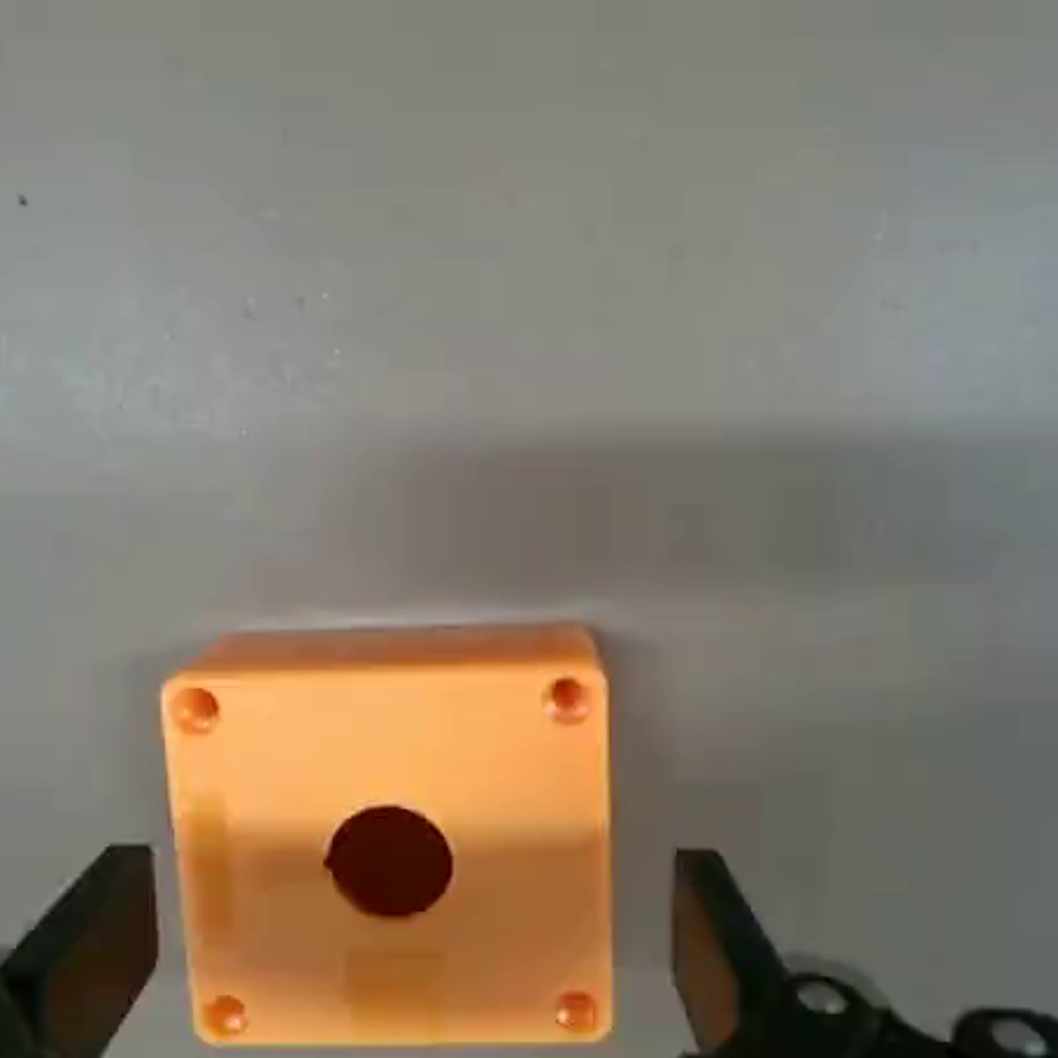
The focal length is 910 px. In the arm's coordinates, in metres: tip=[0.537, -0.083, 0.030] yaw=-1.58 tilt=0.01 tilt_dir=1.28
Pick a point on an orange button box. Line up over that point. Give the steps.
Orange button box: at (389, 826)
Spot straight below the gripper: (421, 850)
Error right in the picture ≈ -0.005 m
Error up in the picture ≈ 0.004 m
Picture right, in the arm's axes = (cos(yaw), sin(yaw)) = (cos(-1.58), sin(-1.58)) = (-0.009, -1.000)
Picture up, in the arm's axes = (-sin(yaw), cos(yaw)) = (1.000, -0.009)
Move = error right · picture right + error up · picture up = -0.005 · (-0.009, -1.000) + 0.004 · (1.000, -0.009) = (0.004, 0.005) m
New position = tip + move = (0.537, -0.083) + (0.004, 0.005) = (0.541, -0.078) m
Length of the move = √(0.004² + 0.005²) = 0.006 m
Lined up to begin with (within 0.02 m)? 0.006 < 0.02, so yes
